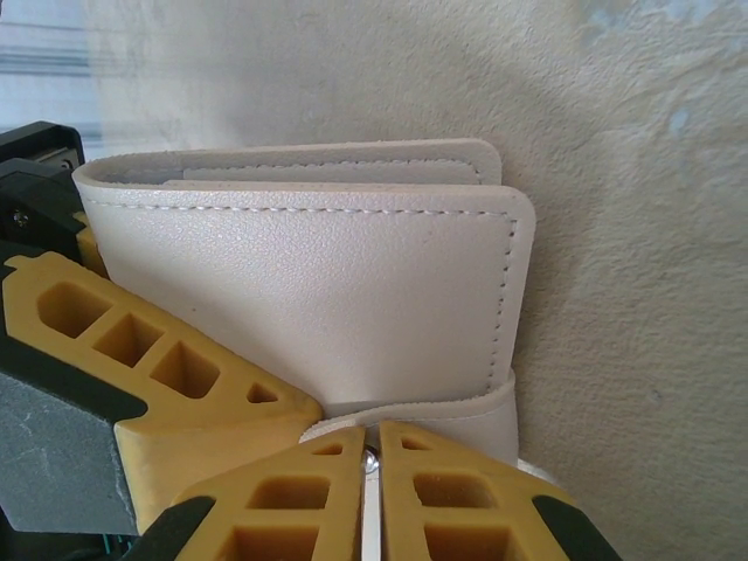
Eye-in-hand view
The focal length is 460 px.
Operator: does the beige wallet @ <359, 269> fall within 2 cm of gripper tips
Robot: No.
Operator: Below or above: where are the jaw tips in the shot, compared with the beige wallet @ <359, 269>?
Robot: Below.
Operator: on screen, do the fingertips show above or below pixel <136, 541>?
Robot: Above.
